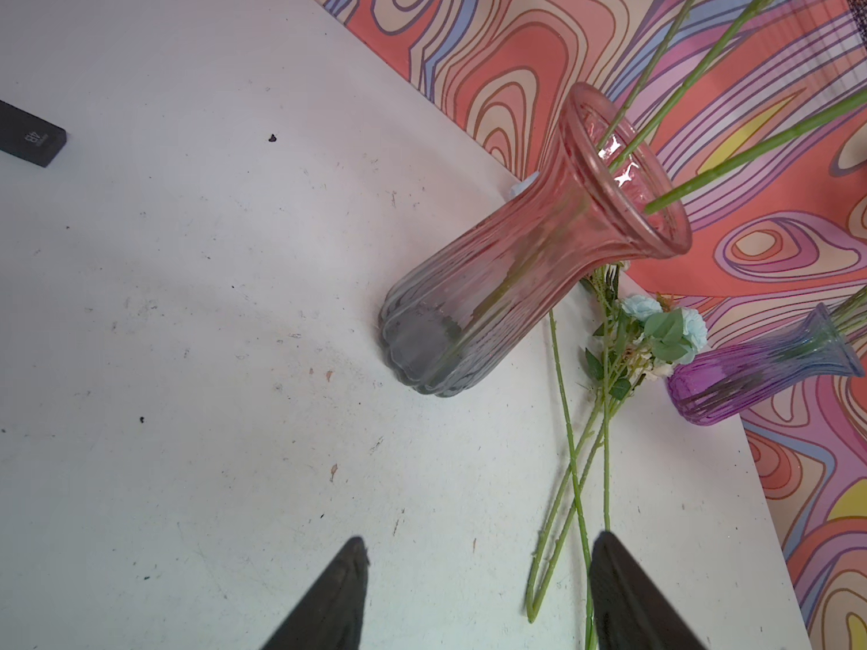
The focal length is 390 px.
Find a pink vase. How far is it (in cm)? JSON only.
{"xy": [518, 281], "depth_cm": 23.4}
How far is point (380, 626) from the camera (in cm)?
23.7
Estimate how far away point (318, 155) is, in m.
0.358
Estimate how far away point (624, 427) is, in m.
0.502
